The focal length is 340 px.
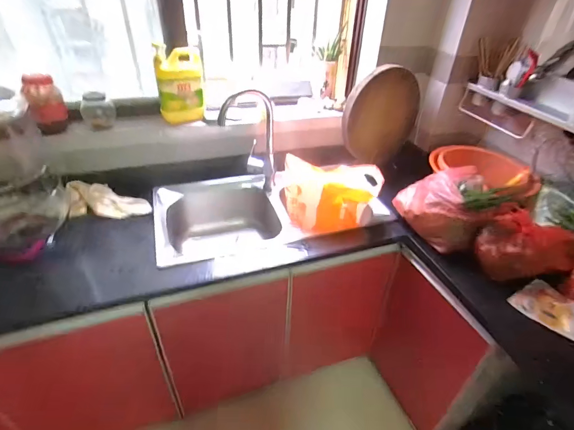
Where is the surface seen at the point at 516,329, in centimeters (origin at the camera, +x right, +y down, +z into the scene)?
(59.4, 29.6, 85.3)

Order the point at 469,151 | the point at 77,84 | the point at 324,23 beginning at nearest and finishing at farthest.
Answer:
1. the point at 469,151
2. the point at 77,84
3. the point at 324,23

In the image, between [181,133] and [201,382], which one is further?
[181,133]

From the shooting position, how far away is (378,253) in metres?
1.124

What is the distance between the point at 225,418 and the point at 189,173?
86.3cm

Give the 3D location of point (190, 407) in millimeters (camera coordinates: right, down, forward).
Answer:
(-328, 661, 1201)

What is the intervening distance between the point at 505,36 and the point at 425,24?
0.283 m

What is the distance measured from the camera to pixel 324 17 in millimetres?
1410

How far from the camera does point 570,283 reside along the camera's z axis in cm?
88.6

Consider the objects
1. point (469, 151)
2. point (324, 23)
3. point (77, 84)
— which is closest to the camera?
point (469, 151)

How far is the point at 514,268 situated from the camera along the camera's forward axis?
0.876 meters

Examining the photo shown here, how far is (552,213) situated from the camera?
3.449 feet

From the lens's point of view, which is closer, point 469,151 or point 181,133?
point 469,151

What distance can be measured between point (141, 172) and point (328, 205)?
0.647m

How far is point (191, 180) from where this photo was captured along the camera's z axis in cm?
127.3

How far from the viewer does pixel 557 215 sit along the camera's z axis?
3.374ft

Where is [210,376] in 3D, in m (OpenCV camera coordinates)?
(-0.265, 0.563, 1.218)

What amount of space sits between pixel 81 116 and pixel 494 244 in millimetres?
1315

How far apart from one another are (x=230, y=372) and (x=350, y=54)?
1.357 meters

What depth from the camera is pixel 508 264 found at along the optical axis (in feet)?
2.913

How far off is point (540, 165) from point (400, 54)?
0.699 m

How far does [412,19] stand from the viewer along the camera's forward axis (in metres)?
1.304

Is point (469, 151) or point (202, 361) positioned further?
point (202, 361)
